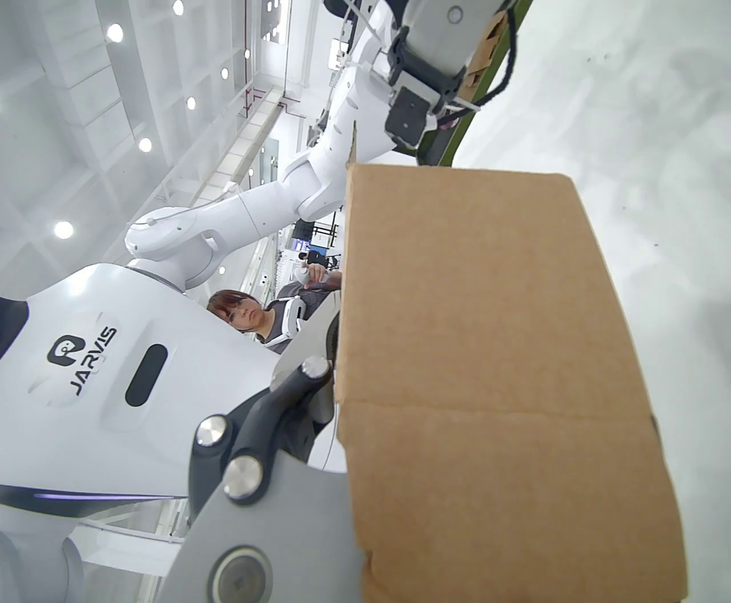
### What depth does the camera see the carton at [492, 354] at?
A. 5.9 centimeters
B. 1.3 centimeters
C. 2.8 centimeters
A

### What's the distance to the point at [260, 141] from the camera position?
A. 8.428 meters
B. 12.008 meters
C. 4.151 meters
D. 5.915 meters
D

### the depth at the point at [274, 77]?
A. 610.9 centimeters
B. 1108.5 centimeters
A

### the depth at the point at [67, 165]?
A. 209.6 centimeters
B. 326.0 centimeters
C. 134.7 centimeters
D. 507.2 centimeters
B

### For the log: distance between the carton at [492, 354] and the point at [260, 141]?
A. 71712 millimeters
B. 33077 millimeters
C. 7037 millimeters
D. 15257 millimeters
C

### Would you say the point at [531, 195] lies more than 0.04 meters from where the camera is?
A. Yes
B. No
A

